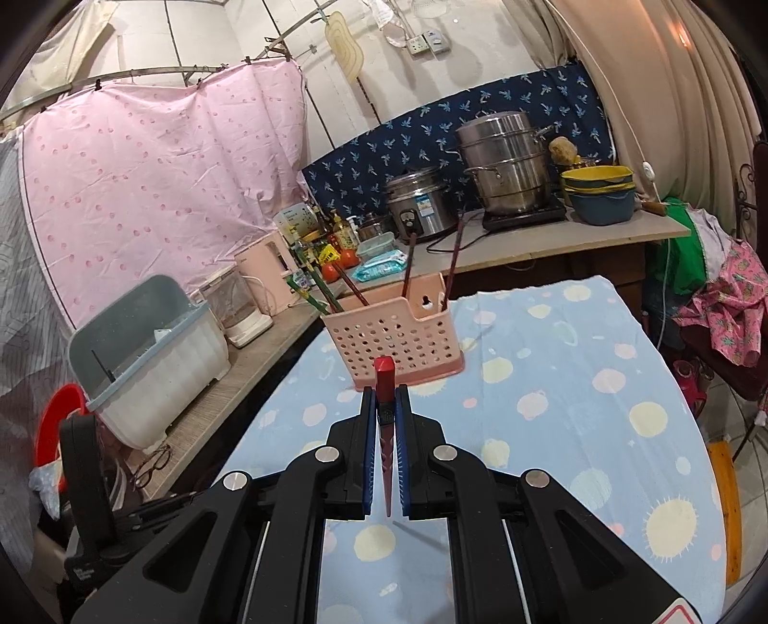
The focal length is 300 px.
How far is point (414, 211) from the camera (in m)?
1.013
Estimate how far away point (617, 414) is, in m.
0.255
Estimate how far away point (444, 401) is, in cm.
40.5
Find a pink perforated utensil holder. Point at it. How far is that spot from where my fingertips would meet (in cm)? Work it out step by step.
Where the fingertips would meet: at (388, 404), depth ≈ 12.9 cm
Pink perforated utensil holder: at (409, 330), depth ≈ 42.2 cm
Forward = object depth − fingertip depth = 42.2 − 12.9 = 29.3 cm
Right of the fingertips ≈ 3.2 cm
Down from the fingertips ≈ -2.6 cm
Total distance = √(forward² + right² + down²) = √(29.3² + 3.2² + (-2.6)²) = 29.6 cm
